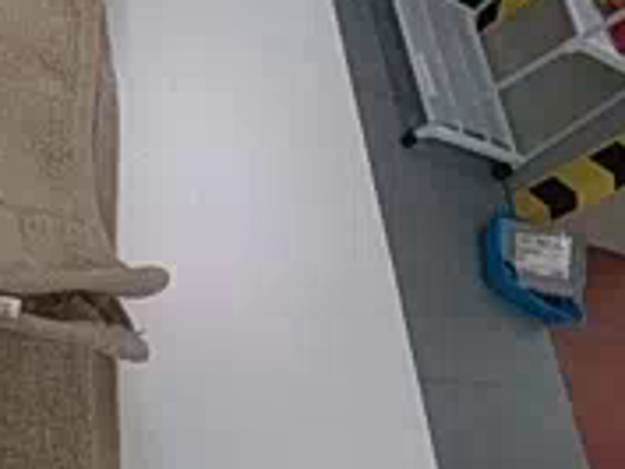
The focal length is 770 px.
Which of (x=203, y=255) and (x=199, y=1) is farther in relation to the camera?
(x=199, y=1)

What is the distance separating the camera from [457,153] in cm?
225.3

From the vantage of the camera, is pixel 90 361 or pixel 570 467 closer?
pixel 90 361

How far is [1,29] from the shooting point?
12.04 inches

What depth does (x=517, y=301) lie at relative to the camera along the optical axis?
6.806 feet

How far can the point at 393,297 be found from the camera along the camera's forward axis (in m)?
0.42

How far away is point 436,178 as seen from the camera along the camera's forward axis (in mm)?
2119

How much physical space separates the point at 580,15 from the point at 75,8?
1.71m

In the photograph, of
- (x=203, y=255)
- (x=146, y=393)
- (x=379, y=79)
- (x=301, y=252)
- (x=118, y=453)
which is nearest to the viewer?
(x=118, y=453)

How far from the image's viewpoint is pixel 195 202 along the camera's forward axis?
0.36 meters

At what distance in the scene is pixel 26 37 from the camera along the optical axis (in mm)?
312

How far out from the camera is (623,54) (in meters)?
1.95

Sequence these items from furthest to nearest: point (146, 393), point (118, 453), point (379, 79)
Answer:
1. point (379, 79)
2. point (146, 393)
3. point (118, 453)

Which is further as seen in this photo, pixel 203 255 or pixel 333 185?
pixel 333 185

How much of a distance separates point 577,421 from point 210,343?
6.358 ft

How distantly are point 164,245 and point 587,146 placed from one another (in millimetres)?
2009

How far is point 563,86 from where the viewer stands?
2.25 meters

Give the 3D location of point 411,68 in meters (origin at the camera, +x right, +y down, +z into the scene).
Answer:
(0.270, -0.470, 2.284)

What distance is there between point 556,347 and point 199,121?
6.369 ft

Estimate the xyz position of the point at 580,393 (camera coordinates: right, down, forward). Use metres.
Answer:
(0.705, 0.428, 2.141)

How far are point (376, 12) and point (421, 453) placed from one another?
2056mm

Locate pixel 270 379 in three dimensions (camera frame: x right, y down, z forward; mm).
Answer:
(-20, 65, 342)

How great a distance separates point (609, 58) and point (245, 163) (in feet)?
5.58
